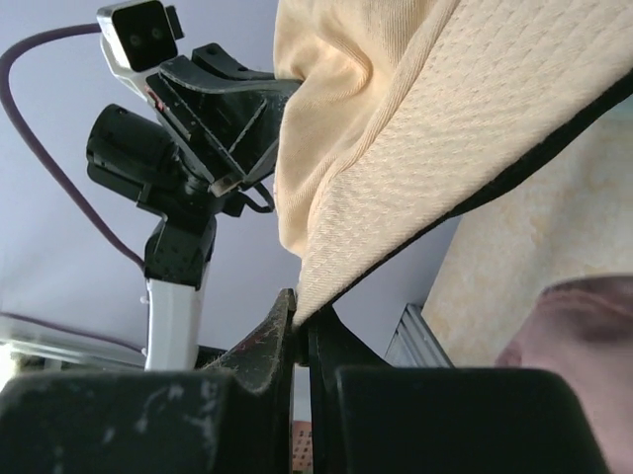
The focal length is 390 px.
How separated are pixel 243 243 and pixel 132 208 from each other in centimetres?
22.5

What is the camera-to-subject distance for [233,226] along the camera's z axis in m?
0.779

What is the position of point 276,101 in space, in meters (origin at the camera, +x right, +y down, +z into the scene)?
(-0.023, -0.079, 0.220)

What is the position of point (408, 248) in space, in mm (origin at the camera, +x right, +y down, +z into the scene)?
(198, 17, 830)

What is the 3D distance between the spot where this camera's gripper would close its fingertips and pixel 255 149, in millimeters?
139

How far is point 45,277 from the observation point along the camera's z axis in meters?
0.786

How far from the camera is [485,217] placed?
26.28 inches

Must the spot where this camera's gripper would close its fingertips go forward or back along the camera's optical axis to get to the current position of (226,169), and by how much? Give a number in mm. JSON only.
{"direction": "forward", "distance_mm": 119}

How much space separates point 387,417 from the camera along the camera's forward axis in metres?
0.032

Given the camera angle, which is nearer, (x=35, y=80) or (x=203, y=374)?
(x=203, y=374)

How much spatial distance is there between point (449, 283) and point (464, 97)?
67.3cm

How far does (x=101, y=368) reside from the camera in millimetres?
823

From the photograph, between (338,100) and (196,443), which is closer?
(196,443)

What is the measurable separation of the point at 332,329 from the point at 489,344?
21.85 inches

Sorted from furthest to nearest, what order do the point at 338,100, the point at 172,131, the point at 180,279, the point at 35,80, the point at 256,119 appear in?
the point at 35,80 > the point at 180,279 > the point at 172,131 > the point at 256,119 > the point at 338,100

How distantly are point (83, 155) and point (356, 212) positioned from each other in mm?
742

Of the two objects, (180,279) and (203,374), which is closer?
(203,374)

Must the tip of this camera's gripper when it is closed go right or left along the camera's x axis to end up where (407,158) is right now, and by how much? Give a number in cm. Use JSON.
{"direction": "right", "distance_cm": 3.0}

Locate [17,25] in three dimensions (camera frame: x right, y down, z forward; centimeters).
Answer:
(-48.9, -35.2, 62.9)

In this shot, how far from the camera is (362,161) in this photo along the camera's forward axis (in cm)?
12.7

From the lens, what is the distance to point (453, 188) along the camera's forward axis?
96 millimetres

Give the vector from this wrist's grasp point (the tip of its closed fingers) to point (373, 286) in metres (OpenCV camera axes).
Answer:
(0.130, 0.083, 0.712)

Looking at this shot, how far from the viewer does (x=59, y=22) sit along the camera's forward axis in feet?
2.061

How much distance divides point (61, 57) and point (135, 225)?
0.310m

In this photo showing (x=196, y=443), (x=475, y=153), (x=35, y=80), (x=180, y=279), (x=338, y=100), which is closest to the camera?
(x=196, y=443)

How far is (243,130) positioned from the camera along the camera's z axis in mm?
252

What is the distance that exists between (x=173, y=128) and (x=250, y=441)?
0.862 ft
